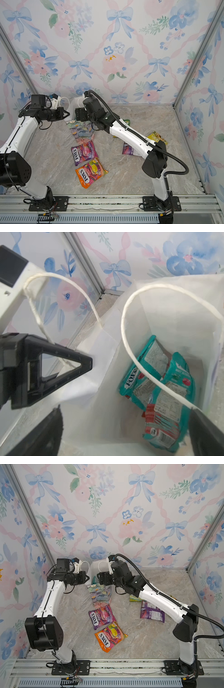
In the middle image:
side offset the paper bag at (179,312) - 8.0 cm to the right
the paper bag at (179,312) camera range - 22.4 cm
